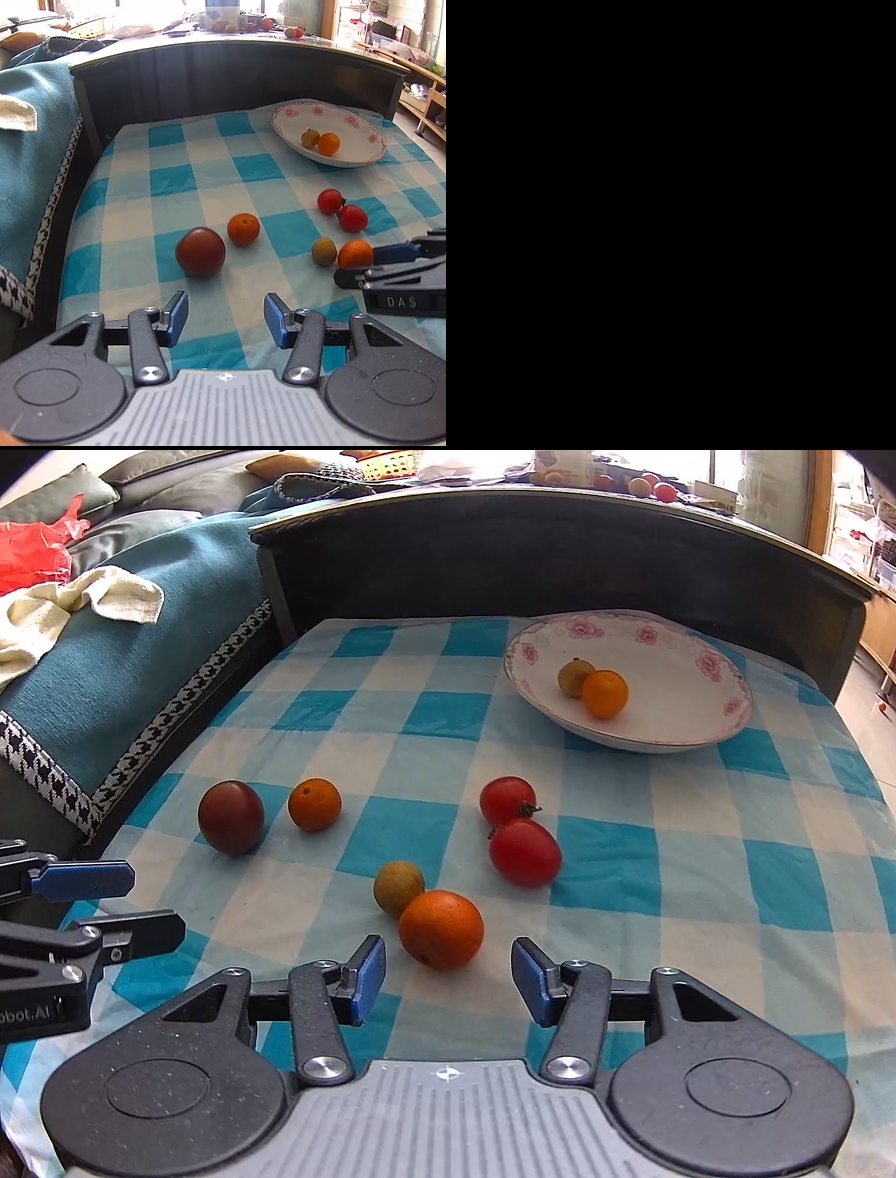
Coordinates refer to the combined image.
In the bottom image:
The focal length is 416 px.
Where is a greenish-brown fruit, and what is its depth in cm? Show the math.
Position in the image: (398, 886)
Opposite edges: (377, 905), (415, 865)
Size in the image = √((415 - 377)² + (905 - 865)²) = 55 px
True size ≈ 2.5 cm
Distance = focal length × true size / size in the image = 416 × 2.5 / 55 = 18.9 cm
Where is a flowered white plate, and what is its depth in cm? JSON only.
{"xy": [700, 719], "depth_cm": 23.4}
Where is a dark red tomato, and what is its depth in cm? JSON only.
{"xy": [231, 817], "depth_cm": 20.1}
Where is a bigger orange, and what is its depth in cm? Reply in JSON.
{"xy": [441, 928], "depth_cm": 15.6}
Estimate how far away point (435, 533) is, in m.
0.29
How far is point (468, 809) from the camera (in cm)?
22.6
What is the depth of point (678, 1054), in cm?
5.4
